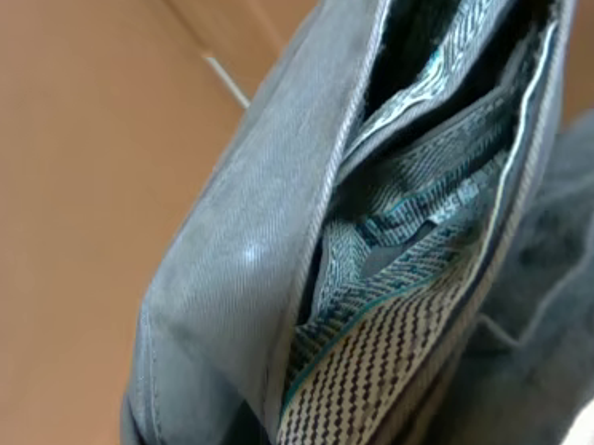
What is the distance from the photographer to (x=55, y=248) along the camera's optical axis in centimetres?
44.0

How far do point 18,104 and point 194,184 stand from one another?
0.197 metres

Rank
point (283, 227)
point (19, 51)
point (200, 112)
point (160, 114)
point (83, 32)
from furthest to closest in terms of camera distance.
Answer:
point (200, 112), point (160, 114), point (83, 32), point (19, 51), point (283, 227)

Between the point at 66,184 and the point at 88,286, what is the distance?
98 millimetres

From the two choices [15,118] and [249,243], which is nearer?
[249,243]

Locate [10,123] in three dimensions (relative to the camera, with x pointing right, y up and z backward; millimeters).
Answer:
(-210, 72, -389)

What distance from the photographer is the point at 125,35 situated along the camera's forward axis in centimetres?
45.5

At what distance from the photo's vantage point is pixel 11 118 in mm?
390

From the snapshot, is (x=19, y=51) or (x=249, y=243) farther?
(x=19, y=51)

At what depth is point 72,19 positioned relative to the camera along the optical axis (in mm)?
412

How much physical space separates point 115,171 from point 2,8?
0.152 metres

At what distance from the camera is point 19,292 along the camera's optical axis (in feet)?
1.382

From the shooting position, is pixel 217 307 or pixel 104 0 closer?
pixel 217 307

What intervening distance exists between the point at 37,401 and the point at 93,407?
0.064m

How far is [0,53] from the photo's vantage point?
1.227 ft

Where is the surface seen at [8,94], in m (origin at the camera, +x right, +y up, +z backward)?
(-0.208, 0.092, -0.384)

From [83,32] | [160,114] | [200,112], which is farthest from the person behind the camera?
[200,112]

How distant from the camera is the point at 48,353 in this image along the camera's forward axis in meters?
0.455

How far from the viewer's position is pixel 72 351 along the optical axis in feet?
1.559

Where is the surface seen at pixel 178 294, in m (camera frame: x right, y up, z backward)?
(-0.021, -0.013, -0.092)

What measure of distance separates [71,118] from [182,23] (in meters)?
0.148

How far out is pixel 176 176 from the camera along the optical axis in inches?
21.07

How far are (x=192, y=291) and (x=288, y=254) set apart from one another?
0.062 ft
